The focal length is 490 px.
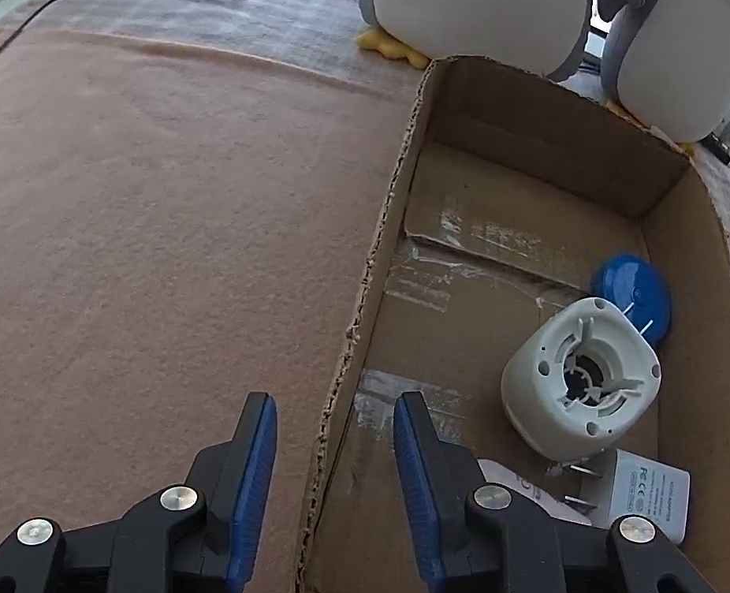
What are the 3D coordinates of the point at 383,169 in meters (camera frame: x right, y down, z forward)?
(0.011, -0.069, 0.260)

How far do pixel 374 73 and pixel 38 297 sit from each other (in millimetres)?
255

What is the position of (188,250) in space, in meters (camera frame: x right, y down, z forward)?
(-0.080, -0.021, 0.210)

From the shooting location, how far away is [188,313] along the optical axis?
19.4 cm

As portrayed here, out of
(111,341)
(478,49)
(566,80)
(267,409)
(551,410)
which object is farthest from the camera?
(566,80)

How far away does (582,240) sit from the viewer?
255 millimetres

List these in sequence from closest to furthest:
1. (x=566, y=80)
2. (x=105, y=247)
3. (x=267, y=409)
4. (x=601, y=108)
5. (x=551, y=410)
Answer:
1. (x=267, y=409)
2. (x=551, y=410)
3. (x=105, y=247)
4. (x=601, y=108)
5. (x=566, y=80)

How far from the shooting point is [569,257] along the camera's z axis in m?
0.25

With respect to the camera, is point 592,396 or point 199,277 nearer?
point 592,396

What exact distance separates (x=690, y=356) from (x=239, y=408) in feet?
0.69

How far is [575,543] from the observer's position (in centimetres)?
7.3

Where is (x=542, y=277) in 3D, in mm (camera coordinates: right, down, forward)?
(90, -9, 235)

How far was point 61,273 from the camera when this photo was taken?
190 millimetres

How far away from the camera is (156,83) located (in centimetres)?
26.6

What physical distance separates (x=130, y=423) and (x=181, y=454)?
0.02 metres

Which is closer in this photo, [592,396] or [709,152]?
[592,396]

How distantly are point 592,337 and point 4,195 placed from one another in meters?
0.29

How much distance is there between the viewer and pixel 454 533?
7.5 centimetres

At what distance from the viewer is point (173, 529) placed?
0.228 ft

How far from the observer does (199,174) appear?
0.769 ft

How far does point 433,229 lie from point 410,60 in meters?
0.17

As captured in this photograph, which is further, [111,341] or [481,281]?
[481,281]

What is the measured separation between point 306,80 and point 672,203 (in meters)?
0.24
